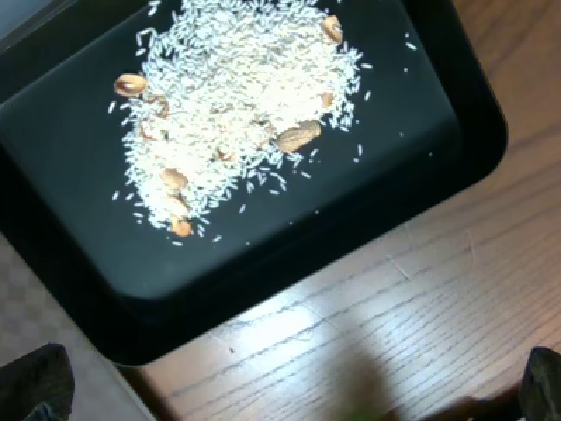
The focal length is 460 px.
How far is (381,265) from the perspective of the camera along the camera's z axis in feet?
1.017

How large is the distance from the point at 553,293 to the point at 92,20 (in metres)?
0.345

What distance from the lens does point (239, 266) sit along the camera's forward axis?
30.7 centimetres

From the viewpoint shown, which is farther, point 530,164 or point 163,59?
point 530,164

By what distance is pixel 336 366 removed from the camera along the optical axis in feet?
1.088

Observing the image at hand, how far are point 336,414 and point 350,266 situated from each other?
0.122 metres

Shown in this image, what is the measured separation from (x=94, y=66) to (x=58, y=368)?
224mm

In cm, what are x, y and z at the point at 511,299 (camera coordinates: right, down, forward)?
(16.4, 6.3, 31.7)

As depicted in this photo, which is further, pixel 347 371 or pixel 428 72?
pixel 347 371

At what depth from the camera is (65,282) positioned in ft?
0.933

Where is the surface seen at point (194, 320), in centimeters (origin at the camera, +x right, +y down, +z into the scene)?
(-5.6, 7.2, 29.7)

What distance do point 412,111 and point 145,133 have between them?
0.539ft

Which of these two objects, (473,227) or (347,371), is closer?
(473,227)

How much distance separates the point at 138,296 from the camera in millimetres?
312

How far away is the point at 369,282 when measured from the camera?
31.3cm

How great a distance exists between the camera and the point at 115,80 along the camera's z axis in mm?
274

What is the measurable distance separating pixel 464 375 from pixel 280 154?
8.48 inches

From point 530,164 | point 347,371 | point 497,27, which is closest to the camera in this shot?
point 497,27

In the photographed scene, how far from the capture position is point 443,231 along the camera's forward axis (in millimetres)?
303

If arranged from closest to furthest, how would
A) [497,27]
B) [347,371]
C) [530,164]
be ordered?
[497,27] < [530,164] < [347,371]

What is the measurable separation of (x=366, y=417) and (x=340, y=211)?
167 mm

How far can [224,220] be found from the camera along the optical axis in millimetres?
297

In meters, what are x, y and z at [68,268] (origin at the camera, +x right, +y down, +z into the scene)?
(-0.134, 0.037, 0.291)
